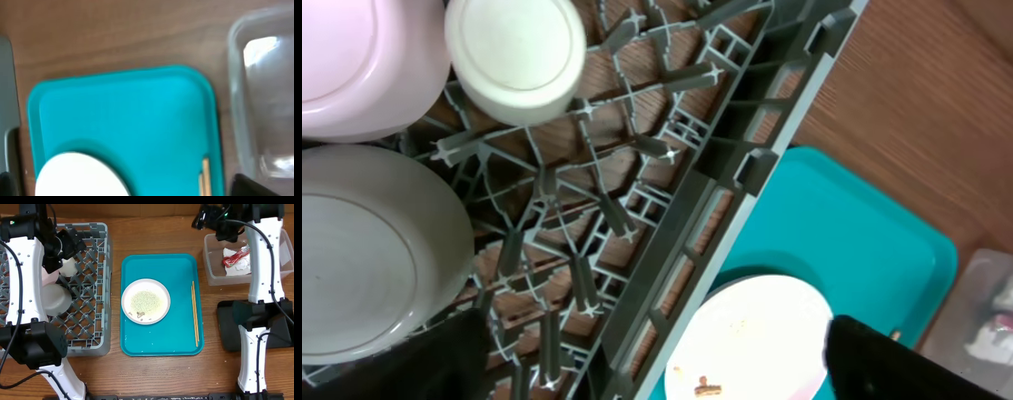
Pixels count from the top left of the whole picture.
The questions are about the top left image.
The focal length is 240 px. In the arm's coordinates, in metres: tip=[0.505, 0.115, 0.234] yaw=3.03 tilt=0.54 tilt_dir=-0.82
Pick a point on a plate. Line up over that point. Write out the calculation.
Plate: pixel (86, 195)
Spot straight below the gripper: (198, 109)
Offset right in the picture ≈ -0.166 m
Offset up in the picture ≈ -0.149 m
Picture right, in the arm's axes = (cos(yaw), sin(yaw)) = (cos(3.03), sin(3.03)) = (-0.994, 0.111)
Picture up, in the arm's axes = (-sin(yaw), cos(yaw)) = (-0.111, -0.994)
Move = offset right * picture right + offset up * picture up = -0.166 * (-0.994, 0.111) + (-0.149) * (-0.111, -0.994) = (0.182, 0.130) m
Target = tip + move = (0.505, 0.115) + (0.182, 0.130) = (0.687, 0.245) m
Length of the move = sqrt(0.182^2 + 0.130^2) = 0.224 m
Lined up already (within 0.02 m)? 0.224 >= 0.02, so no
